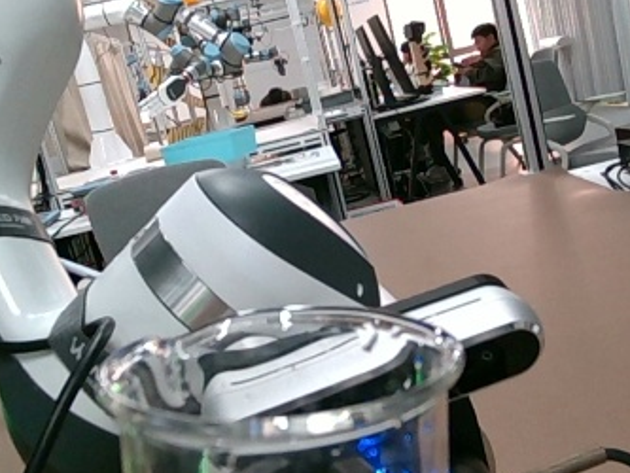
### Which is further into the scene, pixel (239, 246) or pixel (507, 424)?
pixel (507, 424)

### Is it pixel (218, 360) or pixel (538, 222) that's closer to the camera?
pixel (218, 360)

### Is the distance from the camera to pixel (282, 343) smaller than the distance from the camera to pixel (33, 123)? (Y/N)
Y

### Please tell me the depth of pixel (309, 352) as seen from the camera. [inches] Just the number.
5.3

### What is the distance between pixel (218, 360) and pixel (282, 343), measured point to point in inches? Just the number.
0.5

